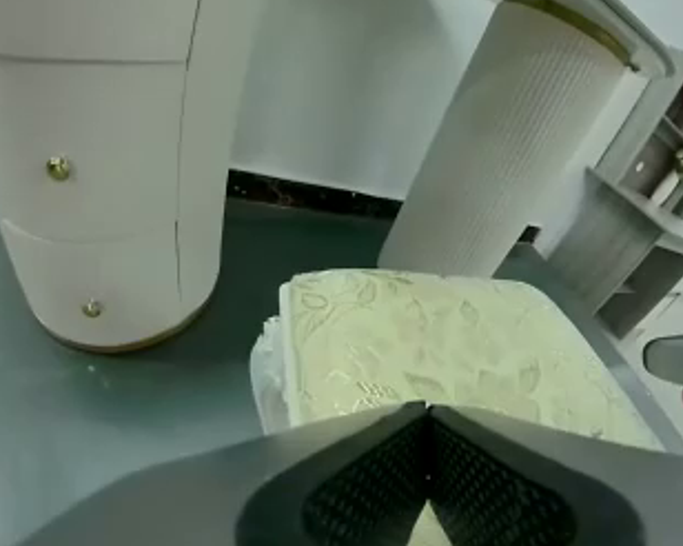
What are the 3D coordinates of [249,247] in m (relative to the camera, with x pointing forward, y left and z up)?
(0.858, 0.233, 0.062)

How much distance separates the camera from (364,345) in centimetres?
18.4

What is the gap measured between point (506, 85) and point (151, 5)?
20.80 inches

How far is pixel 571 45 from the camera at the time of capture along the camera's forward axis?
1.260ft

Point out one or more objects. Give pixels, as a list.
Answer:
- white dressing table [103, 103]

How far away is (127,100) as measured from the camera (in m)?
0.320

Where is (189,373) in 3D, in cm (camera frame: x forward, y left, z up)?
(58.0, 26.8, -17.5)

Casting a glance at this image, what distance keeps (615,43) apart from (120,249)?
2.685 ft

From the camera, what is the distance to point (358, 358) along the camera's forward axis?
6.96 inches

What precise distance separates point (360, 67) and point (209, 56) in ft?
1.770

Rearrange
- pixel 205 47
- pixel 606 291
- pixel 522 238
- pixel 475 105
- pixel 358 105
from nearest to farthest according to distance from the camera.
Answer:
pixel 205 47 → pixel 475 105 → pixel 358 105 → pixel 606 291 → pixel 522 238

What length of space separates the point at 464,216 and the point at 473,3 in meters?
0.597

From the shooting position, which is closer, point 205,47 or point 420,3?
point 205,47

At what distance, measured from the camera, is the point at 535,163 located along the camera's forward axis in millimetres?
534

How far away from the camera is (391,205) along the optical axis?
110.5 cm

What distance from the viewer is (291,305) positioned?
21.4cm

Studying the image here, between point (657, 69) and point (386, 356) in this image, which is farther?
point (657, 69)

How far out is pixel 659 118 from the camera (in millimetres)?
823
